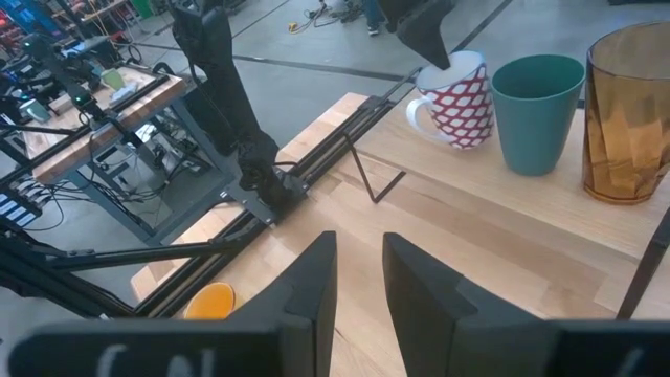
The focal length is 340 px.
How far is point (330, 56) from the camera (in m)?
3.296
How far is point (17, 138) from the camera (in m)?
1.872
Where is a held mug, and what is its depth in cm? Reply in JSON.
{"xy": [455, 100], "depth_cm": 40.2}
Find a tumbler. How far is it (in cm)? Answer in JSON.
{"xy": [628, 116], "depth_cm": 27.7}
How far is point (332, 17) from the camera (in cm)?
408.3
